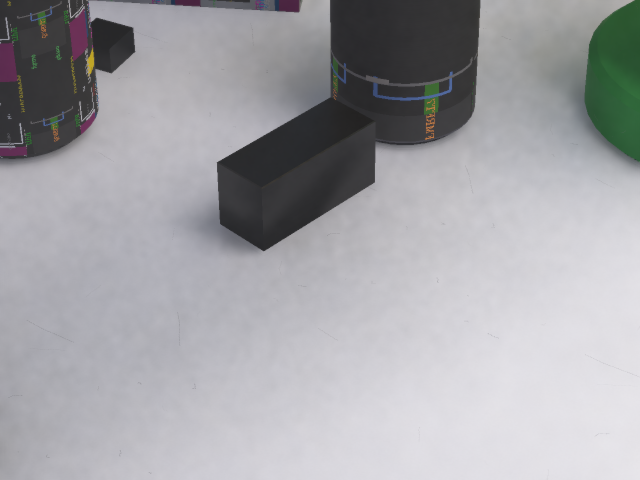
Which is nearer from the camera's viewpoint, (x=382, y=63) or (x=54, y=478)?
(x=54, y=478)

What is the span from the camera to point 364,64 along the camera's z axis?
0.897m

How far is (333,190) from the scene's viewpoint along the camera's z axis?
2.875 ft

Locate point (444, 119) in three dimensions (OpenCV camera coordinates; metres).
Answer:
(0.062, -0.060, 0.916)

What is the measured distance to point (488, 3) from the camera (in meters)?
1.031

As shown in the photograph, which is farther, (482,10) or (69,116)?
(482,10)

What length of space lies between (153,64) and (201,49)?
2.9 cm

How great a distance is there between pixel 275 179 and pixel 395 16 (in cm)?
10.2

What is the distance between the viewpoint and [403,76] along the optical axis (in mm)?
894

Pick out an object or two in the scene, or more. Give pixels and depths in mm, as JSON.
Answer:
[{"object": "block", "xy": [111, 44], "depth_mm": 972}]

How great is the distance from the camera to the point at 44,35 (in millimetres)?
875

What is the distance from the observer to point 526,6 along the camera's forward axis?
1028mm

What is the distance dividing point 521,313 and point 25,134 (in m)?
0.261

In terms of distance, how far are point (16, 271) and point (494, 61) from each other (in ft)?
0.955

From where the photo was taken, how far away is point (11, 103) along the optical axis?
0.891 meters

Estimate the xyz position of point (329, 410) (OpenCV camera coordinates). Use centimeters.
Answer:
(0.4, 7.1, 77.4)

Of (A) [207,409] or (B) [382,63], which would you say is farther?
(B) [382,63]

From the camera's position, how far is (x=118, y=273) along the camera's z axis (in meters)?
0.846
